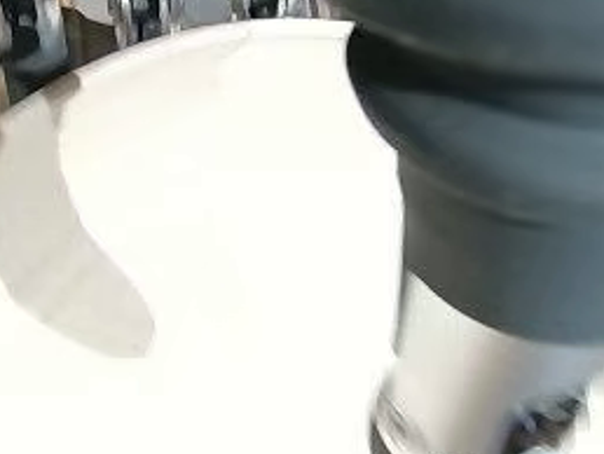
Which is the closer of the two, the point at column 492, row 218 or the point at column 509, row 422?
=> point at column 492, row 218
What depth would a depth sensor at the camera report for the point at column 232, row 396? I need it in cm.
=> 17
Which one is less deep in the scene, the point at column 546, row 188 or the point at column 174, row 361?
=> point at column 546, row 188
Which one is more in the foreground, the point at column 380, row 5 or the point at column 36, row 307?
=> point at column 380, row 5
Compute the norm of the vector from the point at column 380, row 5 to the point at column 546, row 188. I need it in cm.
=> 2
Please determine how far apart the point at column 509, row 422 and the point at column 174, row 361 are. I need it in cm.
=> 9
